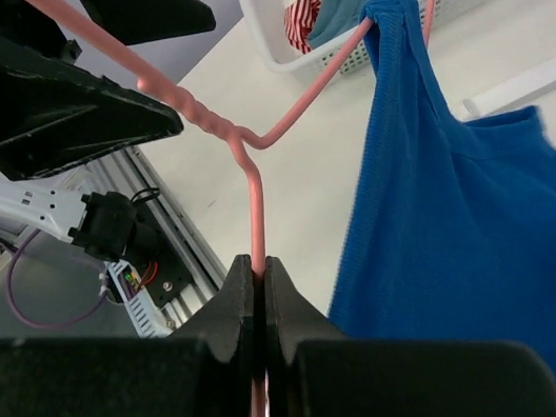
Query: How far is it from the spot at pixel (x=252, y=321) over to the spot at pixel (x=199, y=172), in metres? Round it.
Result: 0.61 metres
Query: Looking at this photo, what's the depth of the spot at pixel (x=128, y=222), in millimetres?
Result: 566 millimetres
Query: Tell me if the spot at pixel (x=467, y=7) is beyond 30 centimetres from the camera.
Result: yes
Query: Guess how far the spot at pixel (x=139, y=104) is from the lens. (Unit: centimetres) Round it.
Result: 18 centimetres
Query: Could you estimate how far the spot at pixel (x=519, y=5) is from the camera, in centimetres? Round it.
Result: 55 centimetres
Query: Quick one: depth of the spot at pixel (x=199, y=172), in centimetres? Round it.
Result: 68 centimetres
